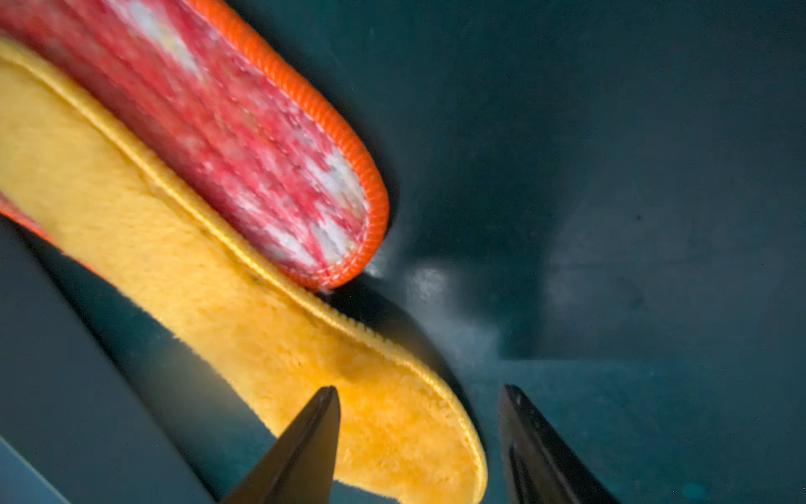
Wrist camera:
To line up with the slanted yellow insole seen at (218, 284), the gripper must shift left.
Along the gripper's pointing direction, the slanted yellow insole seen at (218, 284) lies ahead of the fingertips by 0.9 inches.
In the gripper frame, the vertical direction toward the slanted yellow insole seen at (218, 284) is up.
